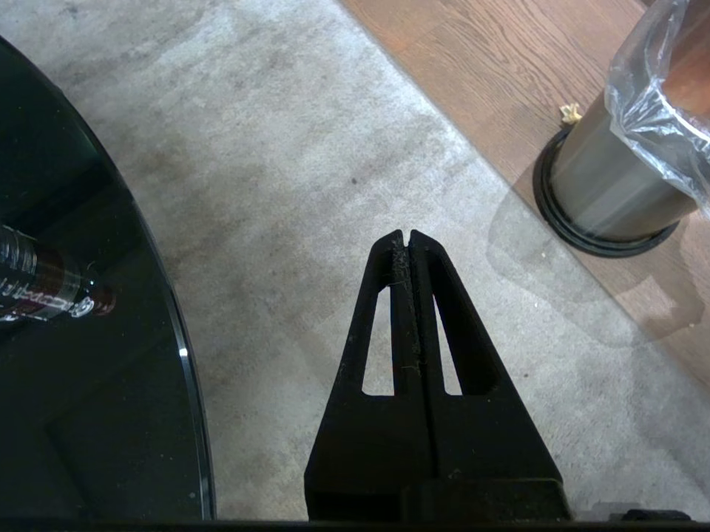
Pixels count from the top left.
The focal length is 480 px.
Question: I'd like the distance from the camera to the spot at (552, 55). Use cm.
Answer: 85 cm

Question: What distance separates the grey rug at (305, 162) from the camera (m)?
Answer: 0.81 m

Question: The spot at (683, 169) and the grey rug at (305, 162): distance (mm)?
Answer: 542 mm

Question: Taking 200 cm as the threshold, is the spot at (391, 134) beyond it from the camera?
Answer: nope

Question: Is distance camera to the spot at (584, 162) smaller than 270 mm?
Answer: nope

